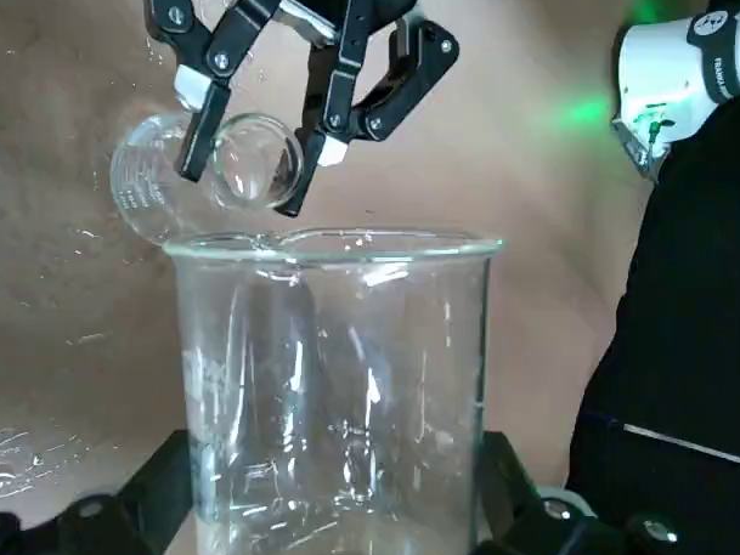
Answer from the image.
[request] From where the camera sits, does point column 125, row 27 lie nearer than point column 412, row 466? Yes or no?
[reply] No.
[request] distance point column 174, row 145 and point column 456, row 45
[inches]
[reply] 8.3 inches.
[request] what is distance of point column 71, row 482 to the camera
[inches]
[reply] 12.0 inches.
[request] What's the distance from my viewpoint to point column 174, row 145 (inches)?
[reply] 13.1 inches.
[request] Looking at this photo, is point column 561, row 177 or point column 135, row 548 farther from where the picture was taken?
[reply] Point column 561, row 177.
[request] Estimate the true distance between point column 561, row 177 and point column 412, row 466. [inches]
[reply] 23.3 inches.
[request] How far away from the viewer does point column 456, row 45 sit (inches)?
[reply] 8.7 inches.
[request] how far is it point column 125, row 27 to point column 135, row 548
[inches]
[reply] 13.2 inches.
